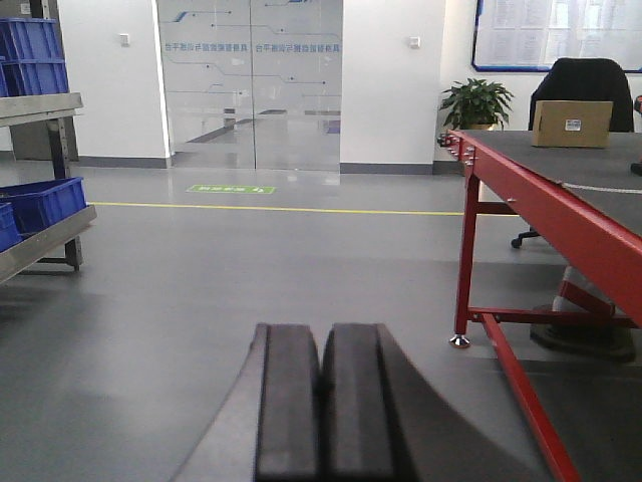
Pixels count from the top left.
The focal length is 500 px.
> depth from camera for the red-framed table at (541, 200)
107 centimetres
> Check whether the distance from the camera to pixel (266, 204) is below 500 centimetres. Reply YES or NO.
YES
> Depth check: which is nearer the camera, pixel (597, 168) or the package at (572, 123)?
pixel (597, 168)
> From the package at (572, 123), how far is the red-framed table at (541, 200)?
71 centimetres
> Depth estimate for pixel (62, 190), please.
219 centimetres
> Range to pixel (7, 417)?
147 centimetres
